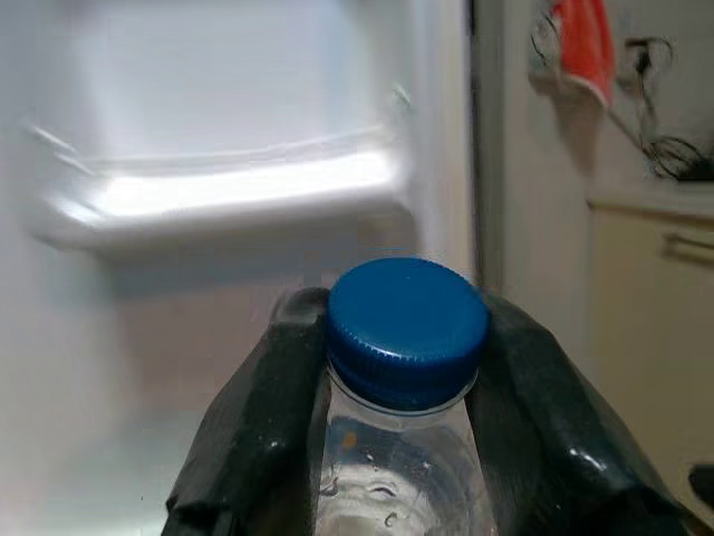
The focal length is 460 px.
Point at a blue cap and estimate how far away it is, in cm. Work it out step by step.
Position in the image: (407, 321)
Edge pixels: (327, 334), (484, 334)
Apparent span = 484 - 327 = 157 px
Actual span ≈ 2.6 cm
Depth = focal length · actual span / apparent span = 460 · 2.6 / 157 = 7.6 cm
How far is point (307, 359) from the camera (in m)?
0.072
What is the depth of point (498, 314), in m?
0.080
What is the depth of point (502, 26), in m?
0.885
